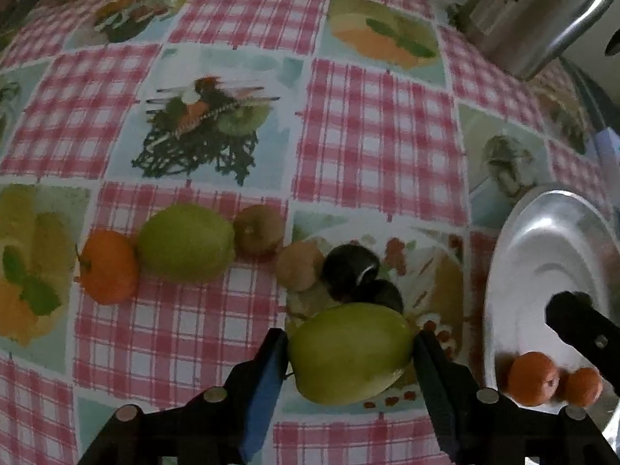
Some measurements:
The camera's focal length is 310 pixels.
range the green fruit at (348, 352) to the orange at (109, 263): 11 centimetres
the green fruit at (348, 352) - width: 5 centimetres
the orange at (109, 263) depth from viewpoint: 11 centimetres
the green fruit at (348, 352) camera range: 10 centimetres
